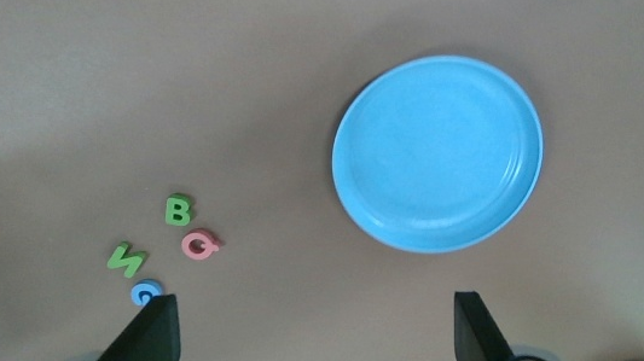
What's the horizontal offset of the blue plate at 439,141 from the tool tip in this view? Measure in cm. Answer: For the blue plate at 439,141: 10.3 centimetres to the right.
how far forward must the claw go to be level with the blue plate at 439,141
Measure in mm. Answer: 293 millimetres in the pointing direction.
